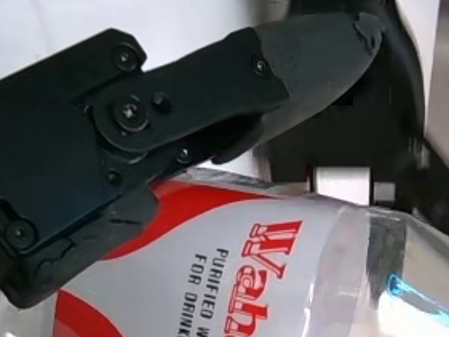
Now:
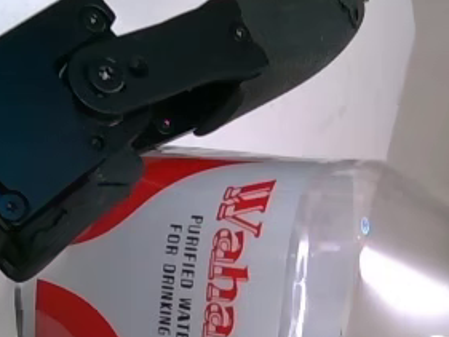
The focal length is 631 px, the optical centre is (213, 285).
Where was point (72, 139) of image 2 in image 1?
moved
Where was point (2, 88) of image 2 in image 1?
moved
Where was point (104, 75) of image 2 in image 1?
moved
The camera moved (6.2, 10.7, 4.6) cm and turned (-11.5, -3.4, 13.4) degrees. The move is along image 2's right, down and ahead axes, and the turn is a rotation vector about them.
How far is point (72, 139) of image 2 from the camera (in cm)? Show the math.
Same point in image 1: it moved, so can't triangulate
Depth ≈ 7.8 cm
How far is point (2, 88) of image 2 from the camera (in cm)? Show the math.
Same point in image 1: it moved, so can't triangulate
Depth ≈ 7.5 cm
